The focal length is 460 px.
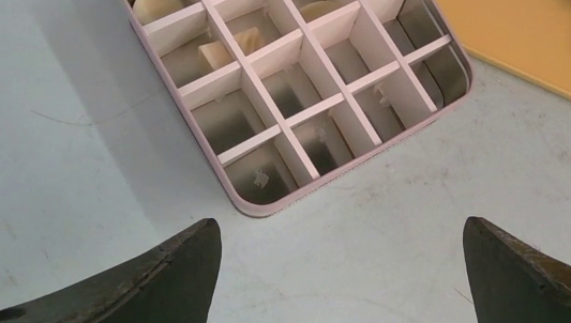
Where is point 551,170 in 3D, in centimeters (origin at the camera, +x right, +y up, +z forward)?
(21.9, -0.7, 35.3)

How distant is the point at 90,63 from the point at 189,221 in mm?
128

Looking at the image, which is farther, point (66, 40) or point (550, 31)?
point (550, 31)

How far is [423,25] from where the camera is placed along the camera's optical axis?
332 millimetres

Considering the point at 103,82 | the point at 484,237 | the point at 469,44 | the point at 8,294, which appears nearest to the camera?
the point at 484,237

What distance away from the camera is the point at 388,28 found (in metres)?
0.357

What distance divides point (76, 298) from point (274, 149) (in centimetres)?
24.5

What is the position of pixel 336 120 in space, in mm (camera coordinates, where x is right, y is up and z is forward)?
(38, 29, 327)

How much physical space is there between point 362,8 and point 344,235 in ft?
0.519

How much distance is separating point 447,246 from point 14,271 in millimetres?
287

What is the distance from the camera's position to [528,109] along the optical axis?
36.2 centimetres

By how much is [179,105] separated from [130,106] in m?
0.056

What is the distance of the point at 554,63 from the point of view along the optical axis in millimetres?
372

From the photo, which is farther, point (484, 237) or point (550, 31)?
point (550, 31)

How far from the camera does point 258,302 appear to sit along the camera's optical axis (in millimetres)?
312

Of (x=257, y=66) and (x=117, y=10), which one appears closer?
(x=257, y=66)

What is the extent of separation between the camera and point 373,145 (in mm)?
289

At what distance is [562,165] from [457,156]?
0.315 ft

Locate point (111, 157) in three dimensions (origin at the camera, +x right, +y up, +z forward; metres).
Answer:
(-0.113, 0.002, 0.323)

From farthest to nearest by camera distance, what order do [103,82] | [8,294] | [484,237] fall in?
[103,82] > [8,294] > [484,237]

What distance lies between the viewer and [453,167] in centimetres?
34.6

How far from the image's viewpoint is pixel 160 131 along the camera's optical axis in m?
0.330

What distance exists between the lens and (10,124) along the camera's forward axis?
322 millimetres
